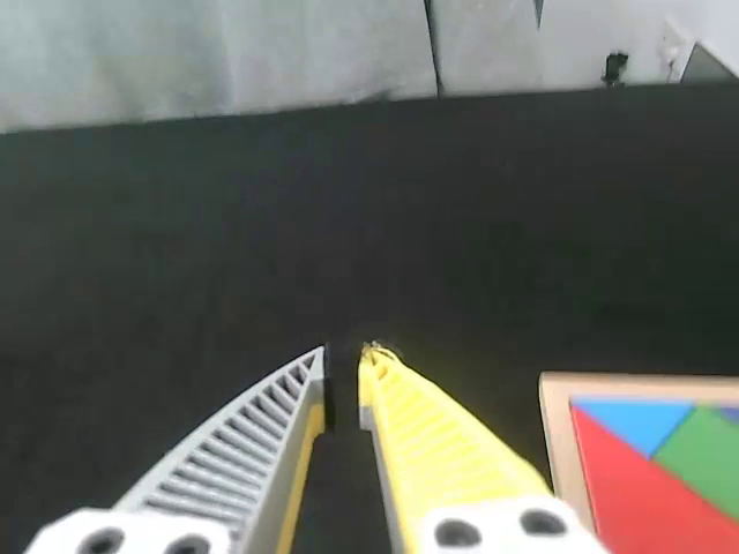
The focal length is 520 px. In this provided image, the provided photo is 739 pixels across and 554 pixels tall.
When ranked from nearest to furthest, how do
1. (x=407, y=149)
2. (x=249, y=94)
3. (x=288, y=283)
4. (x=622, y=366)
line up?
(x=622, y=366) → (x=288, y=283) → (x=407, y=149) → (x=249, y=94)

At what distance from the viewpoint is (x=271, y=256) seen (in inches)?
11.53

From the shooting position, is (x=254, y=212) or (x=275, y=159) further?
(x=275, y=159)

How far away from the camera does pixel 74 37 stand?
1.636 feet

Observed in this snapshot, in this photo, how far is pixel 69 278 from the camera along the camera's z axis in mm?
297

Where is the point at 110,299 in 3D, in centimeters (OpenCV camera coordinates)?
(-13.1, 1.5, 28.0)

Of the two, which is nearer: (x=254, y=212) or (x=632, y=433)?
(x=632, y=433)

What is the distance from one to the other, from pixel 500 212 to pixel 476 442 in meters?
0.23

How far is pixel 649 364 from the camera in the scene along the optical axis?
22.7 cm

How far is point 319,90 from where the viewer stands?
56.9cm

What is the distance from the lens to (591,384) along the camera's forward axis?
219 millimetres

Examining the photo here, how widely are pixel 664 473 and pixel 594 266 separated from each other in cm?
10.9

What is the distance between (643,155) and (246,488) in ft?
1.10

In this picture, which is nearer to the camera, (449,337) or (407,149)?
(449,337)

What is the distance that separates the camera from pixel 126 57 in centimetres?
51.6

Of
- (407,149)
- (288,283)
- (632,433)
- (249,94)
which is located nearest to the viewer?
(632,433)

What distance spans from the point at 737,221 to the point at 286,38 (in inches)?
16.94

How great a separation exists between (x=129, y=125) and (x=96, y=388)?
25.3 centimetres

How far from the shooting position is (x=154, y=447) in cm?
21.7

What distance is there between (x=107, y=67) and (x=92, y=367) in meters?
0.38

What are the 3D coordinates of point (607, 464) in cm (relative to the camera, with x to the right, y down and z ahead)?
(9.3, 7.2, 19.6)

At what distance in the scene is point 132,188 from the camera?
35.4cm

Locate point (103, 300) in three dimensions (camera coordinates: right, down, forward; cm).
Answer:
(-13.5, 1.6, 28.0)
